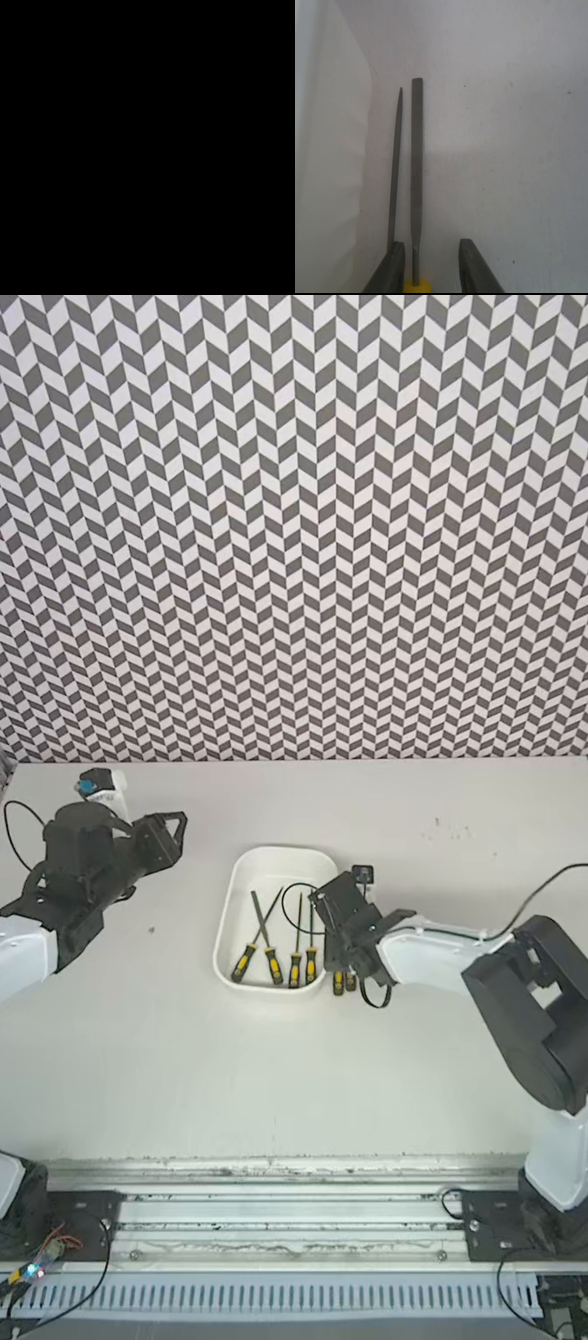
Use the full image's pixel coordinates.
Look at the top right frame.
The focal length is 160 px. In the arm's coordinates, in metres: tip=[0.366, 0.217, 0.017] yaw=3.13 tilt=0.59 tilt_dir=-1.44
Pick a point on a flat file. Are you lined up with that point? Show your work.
Flat file: at (417, 151)
Spot straight below the gripper: (427, 242)
Offset right in the picture ≈ -0.007 m
Offset up in the picture ≈ 0.052 m
Picture right, in the arm's axes = (cos(yaw), sin(yaw)) = (cos(3.13), sin(3.13)) = (-1.000, 0.012)
Picture up, in the arm's axes = (-sin(yaw), cos(yaw)) = (-0.012, -1.000)
Move = offset right × picture right + offset up × picture up = -0.007 × (-1.000, 0.012) + 0.052 × (-0.012, -1.000) = (0.006, -0.052) m
Goal = tip + move = (0.366, 0.217) + (0.006, -0.052) = (0.372, 0.165) m
Length of the move = √(0.006² + (-0.052)²) = 0.052 m
Lined up (within 0.02 m)? 0.052 ≥ 0.02, so no
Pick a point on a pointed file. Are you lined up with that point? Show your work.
Pointed file: at (395, 165)
Spot straight below the gripper: (427, 242)
Offset right in the picture ≈ -0.022 m
Offset up in the picture ≈ 0.044 m
Picture right, in the arm's axes = (cos(yaw), sin(yaw)) = (cos(3.13), sin(3.13)) = (-1.000, 0.012)
Picture up, in the arm's axes = (-sin(yaw), cos(yaw)) = (-0.012, -1.000)
Move = offset right × picture right + offset up × picture up = -0.022 × (-1.000, 0.012) + 0.044 × (-0.012, -1.000) = (0.021, -0.044) m
Goal = tip + move = (0.366, 0.217) + (0.021, -0.044) = (0.387, 0.173) m
Length of the move = √(0.021² + (-0.044)²) = 0.049 m
Lined up (within 0.02 m)? 0.049 ≥ 0.02, so no
